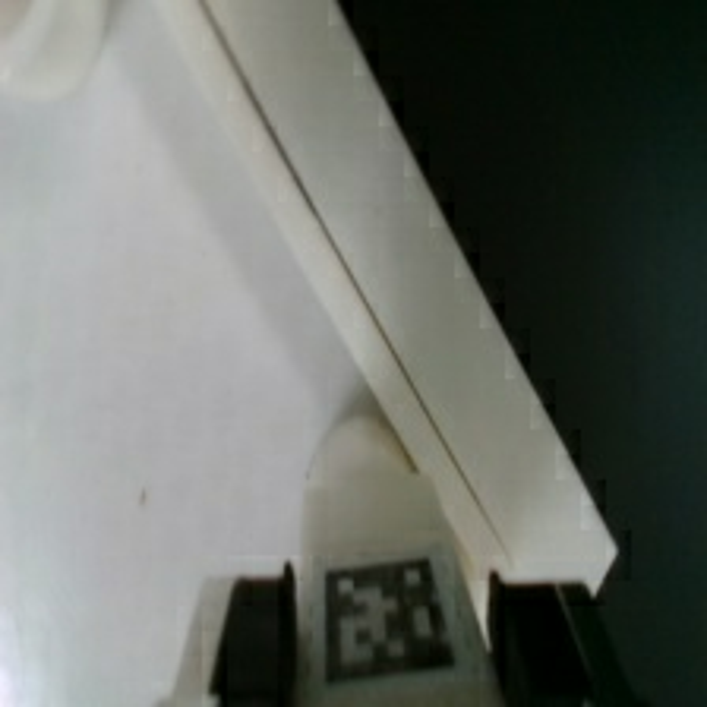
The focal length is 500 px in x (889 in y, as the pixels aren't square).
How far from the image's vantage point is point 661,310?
15.0 cm

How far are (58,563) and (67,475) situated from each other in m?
0.01

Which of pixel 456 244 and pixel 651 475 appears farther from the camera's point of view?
pixel 651 475

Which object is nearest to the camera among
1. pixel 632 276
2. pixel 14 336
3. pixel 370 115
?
pixel 370 115

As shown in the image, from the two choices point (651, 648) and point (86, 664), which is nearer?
point (86, 664)

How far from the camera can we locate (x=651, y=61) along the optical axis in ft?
0.46

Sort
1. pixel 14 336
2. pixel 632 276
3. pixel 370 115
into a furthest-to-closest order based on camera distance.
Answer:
pixel 632 276 → pixel 14 336 → pixel 370 115

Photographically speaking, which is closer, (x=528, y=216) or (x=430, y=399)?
(x=430, y=399)

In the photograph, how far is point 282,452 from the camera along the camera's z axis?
136 mm

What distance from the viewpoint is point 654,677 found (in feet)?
0.53

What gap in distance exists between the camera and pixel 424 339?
0.369 ft

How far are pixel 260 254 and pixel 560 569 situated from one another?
8.7 cm

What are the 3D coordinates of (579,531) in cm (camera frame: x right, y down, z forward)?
(5.4, 2.5, 12.2)

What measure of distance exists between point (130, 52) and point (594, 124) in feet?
0.41

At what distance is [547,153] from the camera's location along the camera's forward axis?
141mm

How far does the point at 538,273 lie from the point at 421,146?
40 millimetres

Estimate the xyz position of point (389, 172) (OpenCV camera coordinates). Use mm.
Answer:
(7, -21, 107)

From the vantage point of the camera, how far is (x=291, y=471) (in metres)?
0.14

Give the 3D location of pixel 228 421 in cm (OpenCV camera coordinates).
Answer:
(-3.5, 1.1, 13.4)

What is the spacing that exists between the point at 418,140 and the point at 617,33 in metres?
0.06

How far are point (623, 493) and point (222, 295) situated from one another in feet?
0.41

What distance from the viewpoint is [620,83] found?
14.1cm

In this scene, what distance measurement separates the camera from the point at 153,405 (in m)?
0.13
